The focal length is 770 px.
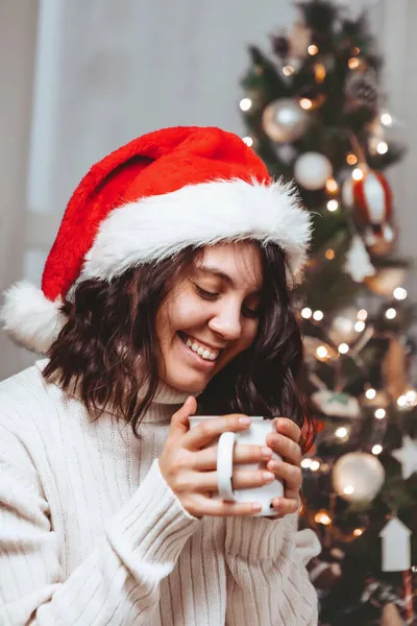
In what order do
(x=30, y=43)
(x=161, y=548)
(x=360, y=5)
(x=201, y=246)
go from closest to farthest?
(x=161, y=548)
(x=201, y=246)
(x=30, y=43)
(x=360, y=5)

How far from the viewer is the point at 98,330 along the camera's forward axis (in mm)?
1099

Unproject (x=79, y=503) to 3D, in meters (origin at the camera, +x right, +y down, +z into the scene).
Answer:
(-0.17, 0.25, 1.03)

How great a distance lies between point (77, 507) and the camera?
3.36ft

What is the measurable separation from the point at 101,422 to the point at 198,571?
0.25 meters

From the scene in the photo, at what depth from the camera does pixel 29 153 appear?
6.93ft

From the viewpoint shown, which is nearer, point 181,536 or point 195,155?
point 181,536

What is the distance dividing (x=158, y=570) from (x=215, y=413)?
358mm

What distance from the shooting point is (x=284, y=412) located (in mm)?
1165

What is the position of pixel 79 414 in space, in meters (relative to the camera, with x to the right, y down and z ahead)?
(-0.18, 0.14, 1.08)

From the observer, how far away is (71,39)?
2283 mm

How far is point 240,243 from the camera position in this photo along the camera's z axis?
105cm

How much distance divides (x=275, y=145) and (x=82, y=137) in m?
0.57

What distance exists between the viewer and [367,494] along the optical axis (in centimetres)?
215

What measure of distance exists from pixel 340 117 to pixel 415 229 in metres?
0.58

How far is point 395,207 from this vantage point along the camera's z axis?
2.65 meters

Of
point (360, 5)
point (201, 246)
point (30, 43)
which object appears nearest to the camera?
point (201, 246)

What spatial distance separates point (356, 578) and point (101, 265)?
1.51m

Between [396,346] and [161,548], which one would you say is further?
[396,346]

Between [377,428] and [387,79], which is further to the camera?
[387,79]

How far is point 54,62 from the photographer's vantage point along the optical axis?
2209mm

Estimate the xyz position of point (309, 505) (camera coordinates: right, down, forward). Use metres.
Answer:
(0.29, 0.55, 2.21)

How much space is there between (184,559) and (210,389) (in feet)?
0.86
